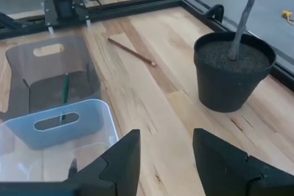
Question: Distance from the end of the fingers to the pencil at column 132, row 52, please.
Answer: 427 mm.

